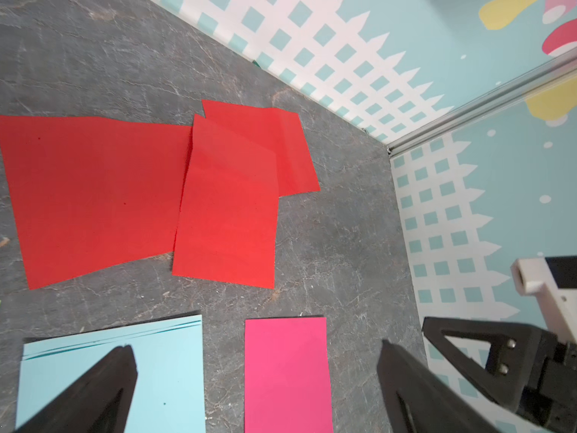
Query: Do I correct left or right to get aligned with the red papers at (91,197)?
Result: Left.
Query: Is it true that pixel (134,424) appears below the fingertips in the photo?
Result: Yes.
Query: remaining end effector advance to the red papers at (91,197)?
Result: 17.3 centimeters.
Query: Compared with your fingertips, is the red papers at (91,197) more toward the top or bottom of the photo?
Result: Top.
